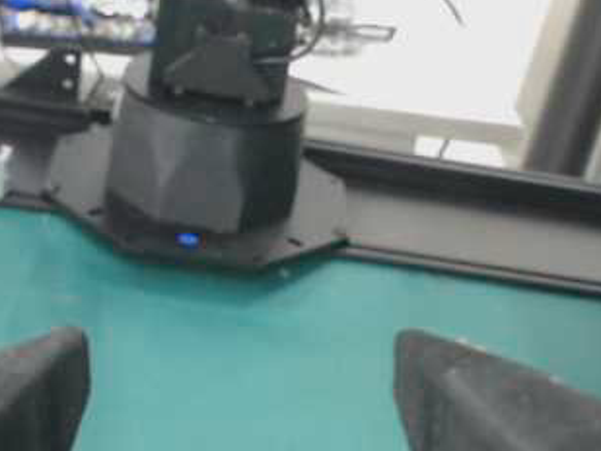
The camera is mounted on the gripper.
**Question:** At what distance from the camera does pixel (14,140) appear in mm? Leave out the unit.
**Answer:** 912

**Question:** Which is closer to the camera if you compare pixel (203,381) and pixel (491,397)?
**Answer:** pixel (491,397)

**Question:** Give the depth of pixel (588,18) relative to the camera. In mm, please. Leave out the unit.
**Answer:** 2726

**Question:** Please report the distance between the lens and pixel (205,426). In mm, please. Leave out the unit.
**Answer:** 648

**Question:** How much distance separates the camera from pixel (296,393) in mm? Leave out the unit.
**Answer:** 692

**Question:** Quick one: depth of pixel (321,345) in mm? Leave out the unit.
**Answer:** 741

